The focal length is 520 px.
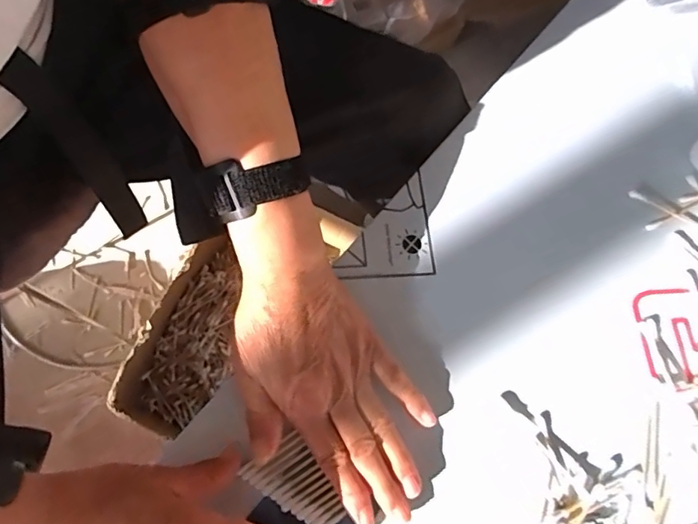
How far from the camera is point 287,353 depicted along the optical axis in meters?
0.316

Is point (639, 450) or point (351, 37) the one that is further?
point (351, 37)

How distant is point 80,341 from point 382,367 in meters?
0.601

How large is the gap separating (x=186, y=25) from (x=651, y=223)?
35.6 centimetres

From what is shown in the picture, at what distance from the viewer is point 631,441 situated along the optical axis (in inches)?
14.54

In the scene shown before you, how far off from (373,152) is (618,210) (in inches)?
7.69

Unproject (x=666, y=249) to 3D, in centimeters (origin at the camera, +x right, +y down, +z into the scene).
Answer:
(22.9, -1.1, 41.2)

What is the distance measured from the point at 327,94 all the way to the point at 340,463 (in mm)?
299

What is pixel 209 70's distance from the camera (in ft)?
0.869

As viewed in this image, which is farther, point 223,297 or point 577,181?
point 223,297

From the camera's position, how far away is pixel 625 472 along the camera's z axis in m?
0.364

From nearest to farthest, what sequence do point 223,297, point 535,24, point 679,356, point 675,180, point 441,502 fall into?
point 441,502, point 679,356, point 675,180, point 223,297, point 535,24

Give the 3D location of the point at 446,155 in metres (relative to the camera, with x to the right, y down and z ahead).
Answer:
(0.074, -0.085, 0.415)

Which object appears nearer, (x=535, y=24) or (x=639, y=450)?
(x=639, y=450)

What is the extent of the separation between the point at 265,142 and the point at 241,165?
19 mm

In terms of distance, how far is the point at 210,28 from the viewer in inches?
10.10

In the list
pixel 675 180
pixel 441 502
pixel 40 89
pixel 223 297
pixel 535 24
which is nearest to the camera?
pixel 40 89

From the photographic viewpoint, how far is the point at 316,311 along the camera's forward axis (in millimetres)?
327

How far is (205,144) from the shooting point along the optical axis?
0.292m

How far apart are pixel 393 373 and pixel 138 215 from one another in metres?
0.240

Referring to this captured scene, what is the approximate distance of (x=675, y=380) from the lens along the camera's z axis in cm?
38.3

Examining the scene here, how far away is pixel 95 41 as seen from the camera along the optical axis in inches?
11.77

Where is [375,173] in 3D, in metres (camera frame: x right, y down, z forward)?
(0.022, -0.080, 0.465)
